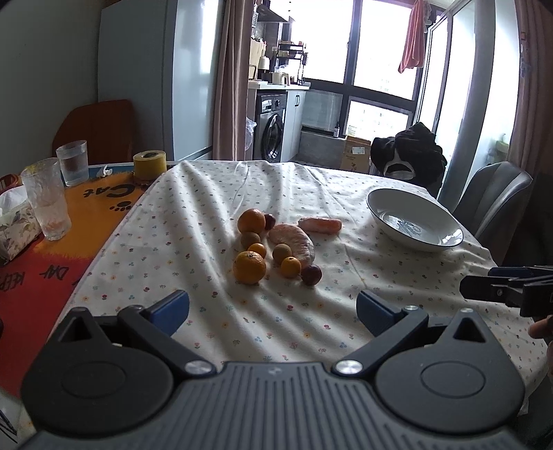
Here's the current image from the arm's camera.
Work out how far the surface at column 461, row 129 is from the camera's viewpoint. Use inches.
The depth is 42.9 in.
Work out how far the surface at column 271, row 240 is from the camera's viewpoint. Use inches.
The depth is 15.1 in.
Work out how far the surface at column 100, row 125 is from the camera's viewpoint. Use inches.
The depth is 35.2 in.
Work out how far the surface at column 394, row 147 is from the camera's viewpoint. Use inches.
The depth is 50.0 in.
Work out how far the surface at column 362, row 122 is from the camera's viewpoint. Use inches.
The depth is 106.5 in.
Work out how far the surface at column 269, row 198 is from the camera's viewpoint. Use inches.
The depth is 19.6 in.
